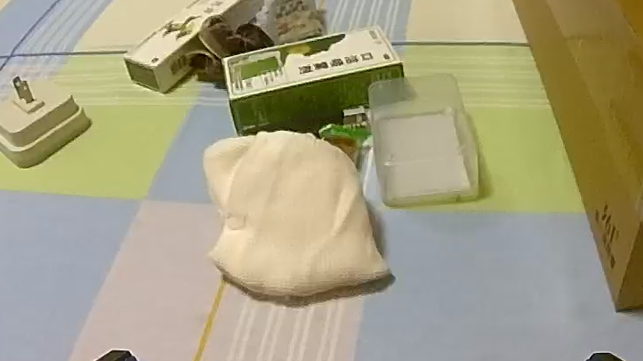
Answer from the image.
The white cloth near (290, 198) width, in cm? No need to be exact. ~7 centimeters.
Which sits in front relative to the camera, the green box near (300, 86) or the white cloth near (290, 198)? The white cloth.
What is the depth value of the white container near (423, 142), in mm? ~406 millimeters.
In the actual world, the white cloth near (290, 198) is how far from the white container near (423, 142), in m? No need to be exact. ~0.11 meters.
